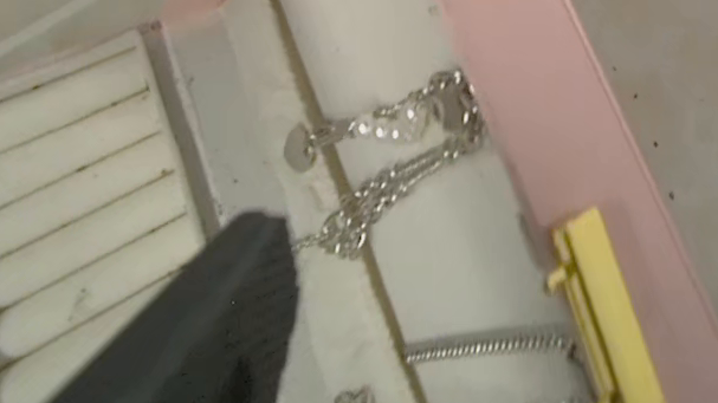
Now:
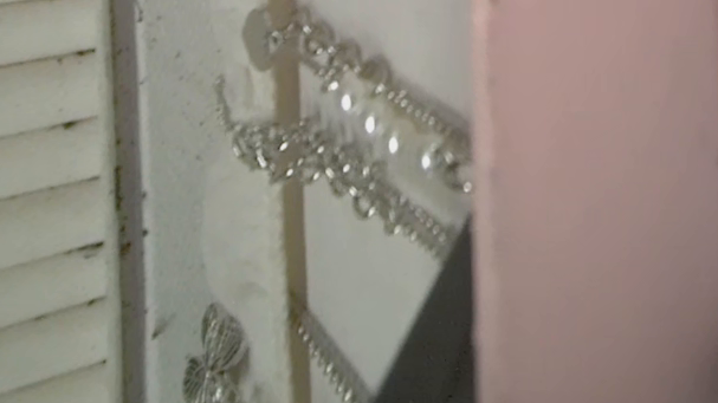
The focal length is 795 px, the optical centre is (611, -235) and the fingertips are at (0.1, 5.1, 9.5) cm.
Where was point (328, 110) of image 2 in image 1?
[368, 157]
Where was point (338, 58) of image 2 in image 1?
[364, 116]
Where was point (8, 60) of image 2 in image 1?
[135, 289]
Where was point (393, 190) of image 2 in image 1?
[422, 153]
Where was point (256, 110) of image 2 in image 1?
[324, 212]
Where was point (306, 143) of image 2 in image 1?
[362, 200]
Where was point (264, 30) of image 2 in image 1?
[303, 136]
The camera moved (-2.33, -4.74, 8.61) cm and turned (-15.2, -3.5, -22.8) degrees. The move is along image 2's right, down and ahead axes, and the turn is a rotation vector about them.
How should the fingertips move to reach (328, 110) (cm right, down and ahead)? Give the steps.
Match in image 1: (368, 157)
Lens distortion: small
Without the rotation = (368, 157) rotated by (15.2, 3.5, 22.8) degrees = (353, -181)
Disparity in y = -181 − 110 = -291 px
Pixels from centre = -181 − (-235) = 54 px
Depth = (focal length × move down − pixels from centre × move ahead) ÷ disparity = (795 × (-4.74) − 54 × 8.61) ÷ (-291) = (-3768.3 − 464.94) ÷ (-291) = -4233.24 ÷ (-291) = 14.5 cm
Right of the camera ≈ -5.2 cm
Down from the camera ≈ 5.9 cm
Offset = (right, down, depth) − fingertips = (-5.2, 5.9, 14.5) − (0.1, 5.1, 9.5) = (-5.3, 0.8, 5.0) cm
Between the fingers? no
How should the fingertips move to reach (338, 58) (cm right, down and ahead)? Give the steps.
Match in image 1: (364, 116)
Lens distortion: small
Without the rotation = (364, 116) rotated by (15.2, 3.5, 22.8) degrees = (361, -215)
Disparity in y = -215 − 58 = -273 px
Pixels from centre = -215 − (-235) = 20 px
Depth = (focal length × move down − pixels from centre × move ahead) ÷ disparity = (795 × (-4.74) − 20 × 8.61) ÷ (-273) = (-3768.3 − 172.2) ÷ (-273) = -3940.5 ÷ (-273) = 14.4 cm
Right of the camera ≈ -4.9 cm
Down from the camera ≈ 4.9 cm
Offset = (right, down, depth) − fingertips = (-4.9, 4.9, 14.4) − (0.1, 5.1, 9.5) = (-5.0, -0.2, 4.9) cm
Between the fingers? no
